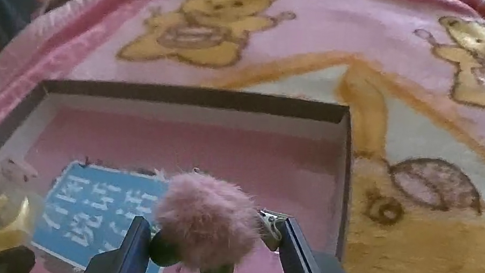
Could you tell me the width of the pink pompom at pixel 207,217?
Around 37 millimeters.
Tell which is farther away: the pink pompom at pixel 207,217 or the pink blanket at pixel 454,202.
The pink blanket.
